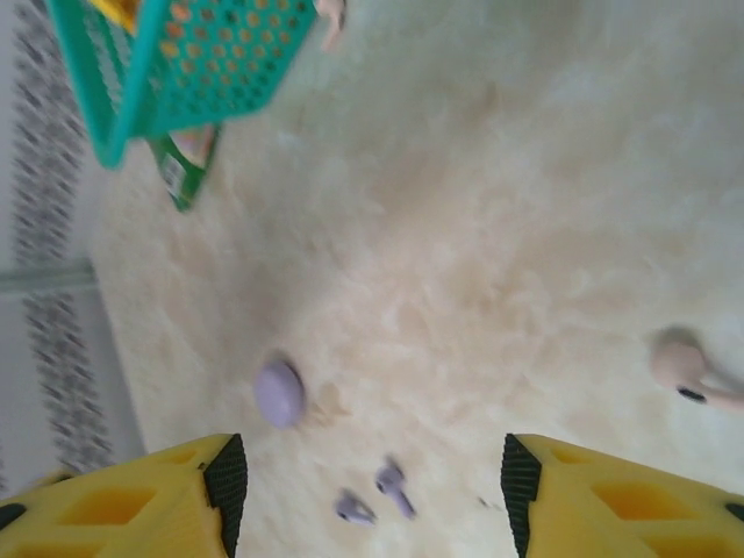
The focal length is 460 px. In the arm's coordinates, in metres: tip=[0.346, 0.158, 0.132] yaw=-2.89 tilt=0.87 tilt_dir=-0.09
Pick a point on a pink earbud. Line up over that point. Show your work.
Pink earbud: pixel (686, 366)
Going straight down, the gripper lands at: (612, 335)
Gap right in the image ≈ 0.027 m
Gap up in the image ≈ -0.003 m
Image right, in the arm's axes = (cos(yaw), sin(yaw)) = (cos(-2.89), sin(-2.89)) = (-0.969, -0.249)
Image up, in the arm's axes = (-sin(yaw), cos(yaw)) = (0.249, -0.969)
Move = gap right * image right + gap up * image up = 0.027 * (-0.969, -0.249) + (-0.003) * (0.249, -0.969) = (-0.027, -0.004) m
Goal = tip + move = (0.346, 0.158) + (-0.027, -0.004) = (0.319, 0.154) m
Length of the move = sqrt((-0.027)^2 + (-0.004)^2) = 0.027 m
Lined up already (within 0.02 m)? 0.027 >= 0.02, so no
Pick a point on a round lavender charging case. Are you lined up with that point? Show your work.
Round lavender charging case: pixel (280, 392)
Going straight down, the gripper lands at: (612, 335)
Gap right in the image ≈ -0.209 m
Gap up in the image ≈ -0.086 m
Image right, in the arm's axes = (cos(yaw), sin(yaw)) = (cos(-2.89), sin(-2.89)) = (-0.969, -0.249)
Image up, in the arm's axes = (-sin(yaw), cos(yaw)) = (0.249, -0.969)
Move = gap right * image right + gap up * image up = -0.209 * (-0.969, -0.249) + (-0.086) * (0.249, -0.969) = (0.181, 0.135) m
Goal = tip + move = (0.346, 0.158) + (0.181, 0.135) = (0.527, 0.293) m
Length of the move = sqrt(0.181^2 + 0.135^2) = 0.226 m
Lined up (within 0.02 m)? 0.226 >= 0.02, so no
